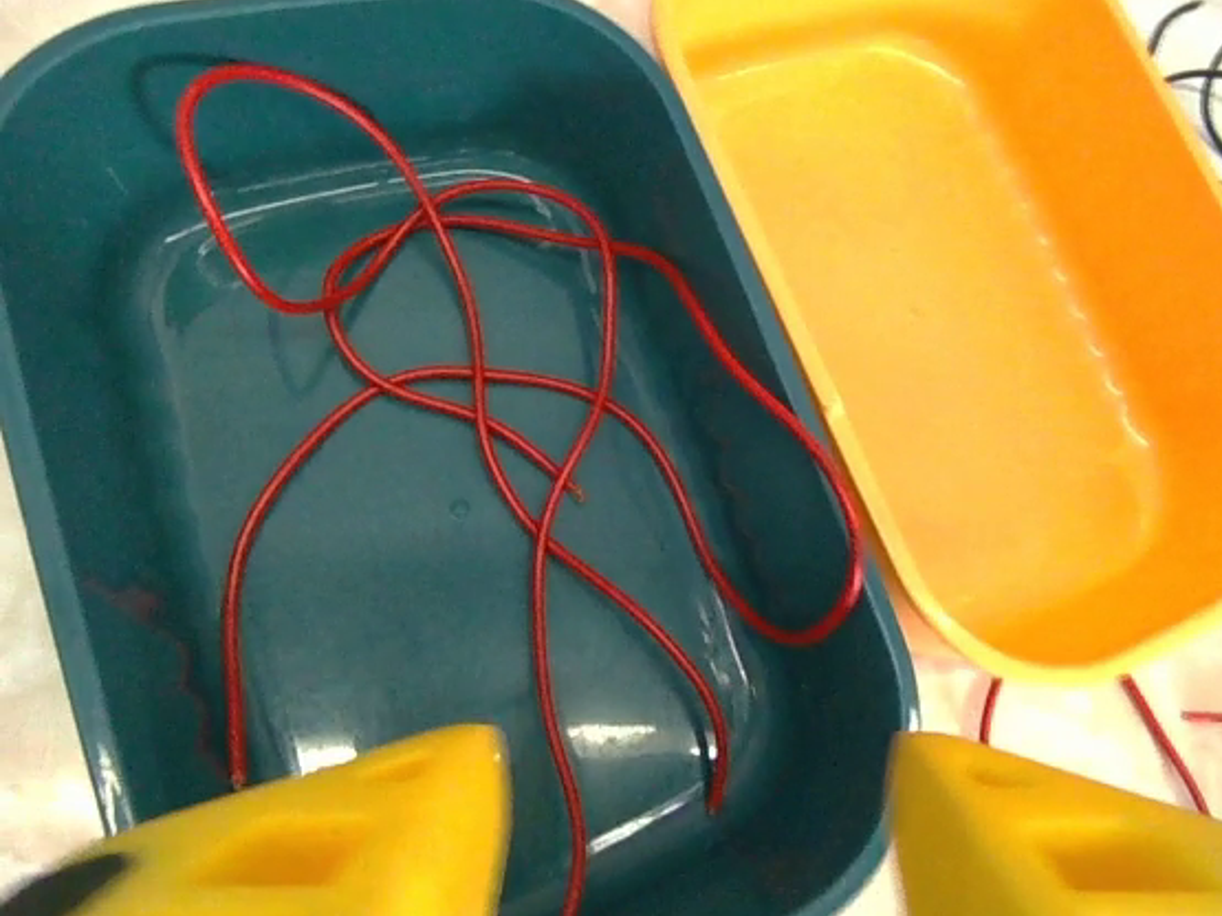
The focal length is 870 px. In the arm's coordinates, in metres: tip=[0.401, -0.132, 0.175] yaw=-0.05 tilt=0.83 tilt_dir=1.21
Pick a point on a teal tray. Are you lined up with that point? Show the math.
Teal tray: at (89, 362)
Where the gripper would land, going straight down: (516, 754)
Gap right in the image ≈ -0.109 m
Gap up in the image ≈ 0.086 m
Image right, in the arm's axes = (cos(yaw), sin(yaw)) = (cos(-0.05), sin(-0.05)) = (0.999, -0.050)
Image up, in the arm's axes = (-sin(yaw), cos(yaw)) = (0.050, 0.999)
Move = gap right * image right + gap up * image up = -0.109 * (0.999, -0.050) + 0.086 * (0.050, 0.999) = (-0.105, 0.091) m
New position = tip + move = (0.401, -0.132) + (-0.105, 0.091) = (0.296, -0.041) m
Length of the move = sqrt((-0.105)^2 + 0.091^2) = 0.139 m
Lined up (within 0.02 m)? 0.139 >= 0.02, so no
